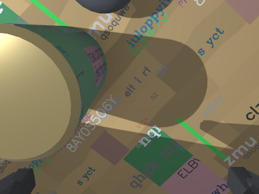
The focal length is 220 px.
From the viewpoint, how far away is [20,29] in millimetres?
103

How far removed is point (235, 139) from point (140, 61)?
129 mm

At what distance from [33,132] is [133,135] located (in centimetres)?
13.4

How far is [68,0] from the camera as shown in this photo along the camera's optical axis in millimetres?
198

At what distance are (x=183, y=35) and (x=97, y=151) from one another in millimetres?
148

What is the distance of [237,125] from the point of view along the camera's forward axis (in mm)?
228

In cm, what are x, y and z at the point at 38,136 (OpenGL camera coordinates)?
(-4.7, -2.1, -11.5)

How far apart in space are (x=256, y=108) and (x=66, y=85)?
195 mm

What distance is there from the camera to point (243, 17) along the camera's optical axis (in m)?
0.197

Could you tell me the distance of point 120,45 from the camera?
0.682ft

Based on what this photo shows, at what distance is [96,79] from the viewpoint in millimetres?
154

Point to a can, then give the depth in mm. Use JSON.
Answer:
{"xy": [25, 87], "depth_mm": 108}

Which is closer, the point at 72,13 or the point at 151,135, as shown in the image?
the point at 72,13

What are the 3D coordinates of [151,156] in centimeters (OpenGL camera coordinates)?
(2.3, -6.5, -24.2)

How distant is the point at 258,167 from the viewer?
24.1cm

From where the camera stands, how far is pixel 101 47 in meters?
0.204
